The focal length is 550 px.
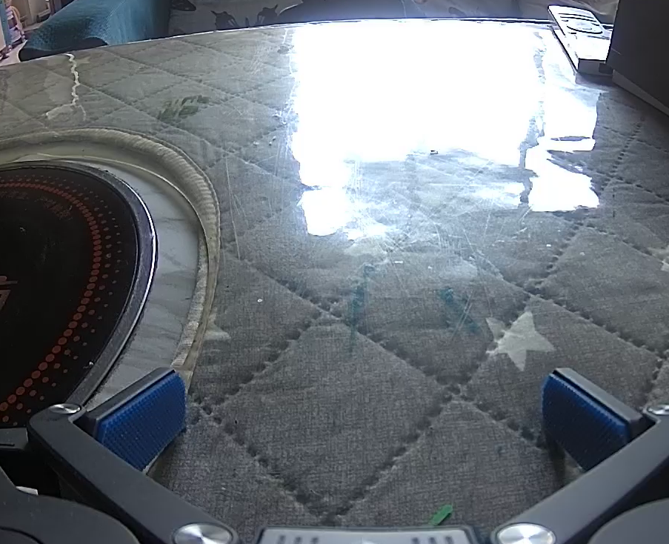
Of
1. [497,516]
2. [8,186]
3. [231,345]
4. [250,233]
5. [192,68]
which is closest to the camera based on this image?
[497,516]

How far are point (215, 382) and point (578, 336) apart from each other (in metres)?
0.106

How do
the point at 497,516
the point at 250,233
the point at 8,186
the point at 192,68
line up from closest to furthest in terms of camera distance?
the point at 497,516
the point at 250,233
the point at 8,186
the point at 192,68

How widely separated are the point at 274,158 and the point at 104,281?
0.097m

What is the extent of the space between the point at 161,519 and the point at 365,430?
3.13 inches

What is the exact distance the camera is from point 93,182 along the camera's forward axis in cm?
24.8

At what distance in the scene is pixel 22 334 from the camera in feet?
0.565

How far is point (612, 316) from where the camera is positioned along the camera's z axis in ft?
0.528

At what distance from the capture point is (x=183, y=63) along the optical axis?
0.368m

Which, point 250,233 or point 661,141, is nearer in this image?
point 250,233

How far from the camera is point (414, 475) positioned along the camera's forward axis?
0.125m

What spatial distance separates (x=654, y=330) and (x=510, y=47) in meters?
0.290

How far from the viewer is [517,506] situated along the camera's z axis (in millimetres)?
115

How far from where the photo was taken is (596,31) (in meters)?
0.370

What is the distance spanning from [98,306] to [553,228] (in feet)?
0.552

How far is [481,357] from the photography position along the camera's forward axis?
0.153m

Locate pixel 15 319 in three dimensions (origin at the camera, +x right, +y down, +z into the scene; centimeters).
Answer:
(-11.6, 1.8, 17.9)

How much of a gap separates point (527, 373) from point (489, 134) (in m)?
0.151

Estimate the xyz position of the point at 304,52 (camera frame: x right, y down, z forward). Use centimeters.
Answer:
(-2.2, -15.3, 37.0)

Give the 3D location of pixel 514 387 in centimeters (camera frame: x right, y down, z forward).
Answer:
(4.8, 3.2, 14.3)

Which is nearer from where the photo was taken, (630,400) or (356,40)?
(630,400)

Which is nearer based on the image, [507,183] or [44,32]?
[507,183]

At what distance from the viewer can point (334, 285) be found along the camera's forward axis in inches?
7.07
